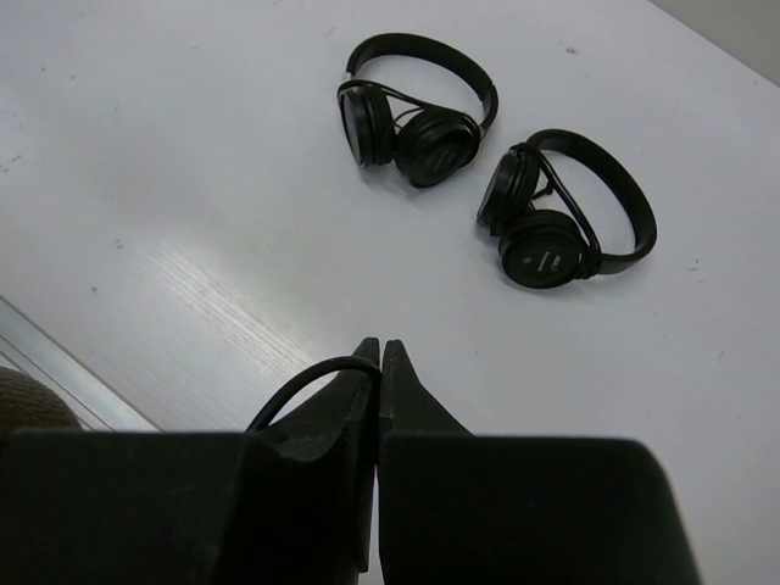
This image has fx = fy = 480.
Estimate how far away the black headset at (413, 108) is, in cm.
42.5
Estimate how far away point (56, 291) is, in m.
0.367
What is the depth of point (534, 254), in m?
0.391
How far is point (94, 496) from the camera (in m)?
0.031
